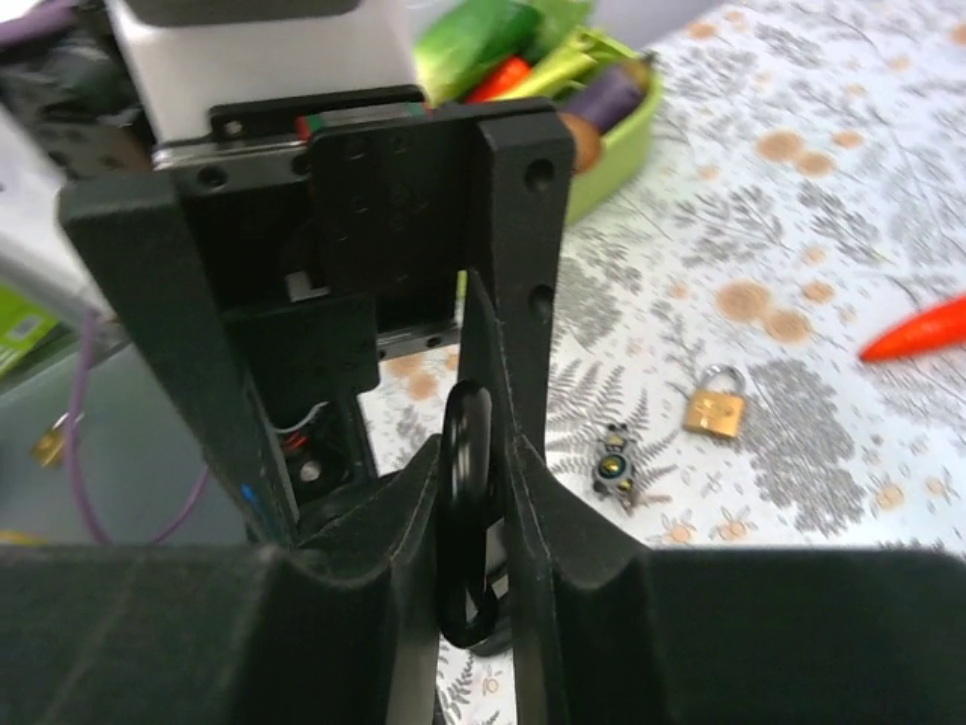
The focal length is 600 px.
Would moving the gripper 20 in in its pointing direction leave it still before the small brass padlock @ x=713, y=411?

No.

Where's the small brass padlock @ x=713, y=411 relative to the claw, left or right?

Looks like right.

